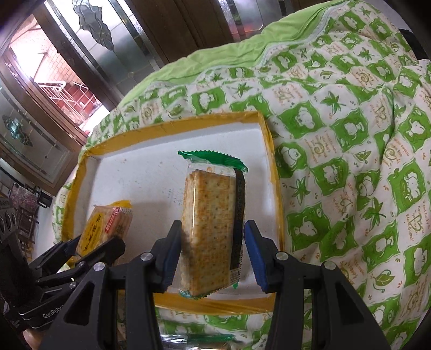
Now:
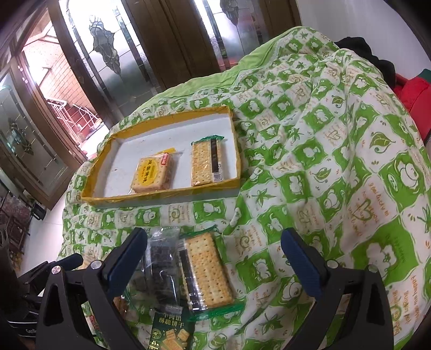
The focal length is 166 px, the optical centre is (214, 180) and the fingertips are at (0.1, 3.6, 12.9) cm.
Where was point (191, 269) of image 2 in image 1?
out of view
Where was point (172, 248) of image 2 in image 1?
out of view
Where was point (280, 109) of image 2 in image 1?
[346, 133]
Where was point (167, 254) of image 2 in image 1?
out of view
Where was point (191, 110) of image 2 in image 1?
[193, 114]
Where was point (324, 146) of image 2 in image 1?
[400, 236]
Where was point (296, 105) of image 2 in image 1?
[371, 132]
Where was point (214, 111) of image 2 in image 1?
[235, 120]
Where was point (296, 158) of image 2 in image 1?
[362, 256]
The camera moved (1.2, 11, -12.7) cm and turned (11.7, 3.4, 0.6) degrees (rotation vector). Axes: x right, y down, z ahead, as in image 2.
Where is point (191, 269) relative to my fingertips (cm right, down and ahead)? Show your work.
Match in image 1: out of view, so can't triangulate
Depth ≈ 16.2 cm
Right of the camera ≈ -2.5 cm
Down from the camera ≈ 9.7 cm
From the fingertips = (right, down, depth) − fingertips = (-2.5, 9.7, 16.2) − (0.1, 3.6, 12.9) = (-2.6, 6.1, 3.3) cm
If I closed now, would that point be between the fingertips? no
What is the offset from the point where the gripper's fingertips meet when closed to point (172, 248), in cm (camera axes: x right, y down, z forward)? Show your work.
Match in image 1: out of view, so can't triangulate
Depth ≈ 17.4 cm
Right of the camera ≈ -4.8 cm
Down from the camera ≈ 7.7 cm
From the fingertips = (right, down, depth) − fingertips = (-4.8, 7.7, 17.4) − (0.1, 3.6, 12.9) = (-4.9, 4.1, 4.5) cm
If I closed now, would that point be between the fingertips? no
